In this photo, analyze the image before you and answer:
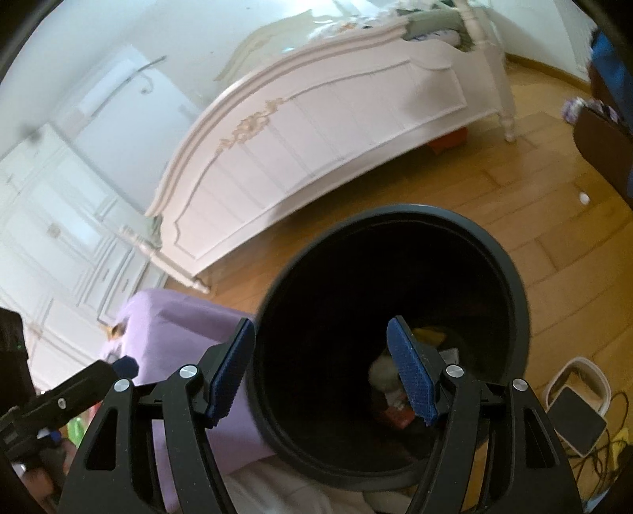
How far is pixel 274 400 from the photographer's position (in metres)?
0.223

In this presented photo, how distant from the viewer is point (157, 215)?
100.5 cm

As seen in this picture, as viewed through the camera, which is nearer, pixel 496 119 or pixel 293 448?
pixel 293 448

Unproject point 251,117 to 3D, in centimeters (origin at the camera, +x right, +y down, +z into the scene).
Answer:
(-23.3, -51.0, 72.8)

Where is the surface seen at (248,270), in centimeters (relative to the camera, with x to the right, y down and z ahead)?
(-38.0, 4.0, 130.3)

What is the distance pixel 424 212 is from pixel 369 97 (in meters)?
0.688

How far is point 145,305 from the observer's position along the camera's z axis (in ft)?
0.824

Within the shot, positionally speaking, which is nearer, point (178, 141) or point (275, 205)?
point (275, 205)

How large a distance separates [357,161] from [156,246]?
45.59 inches

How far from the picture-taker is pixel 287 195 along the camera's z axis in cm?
100.2

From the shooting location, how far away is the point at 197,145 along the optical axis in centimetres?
78.4

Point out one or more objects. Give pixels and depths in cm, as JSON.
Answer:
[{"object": "black trash bin", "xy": [510, 277], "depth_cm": 14.0}]

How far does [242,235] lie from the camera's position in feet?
3.830

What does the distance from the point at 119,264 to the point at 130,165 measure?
118.1 cm

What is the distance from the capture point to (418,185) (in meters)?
0.897

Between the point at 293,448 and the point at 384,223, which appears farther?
the point at 384,223

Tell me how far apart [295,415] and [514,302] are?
9.44 inches

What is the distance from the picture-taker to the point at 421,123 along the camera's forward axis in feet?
2.437
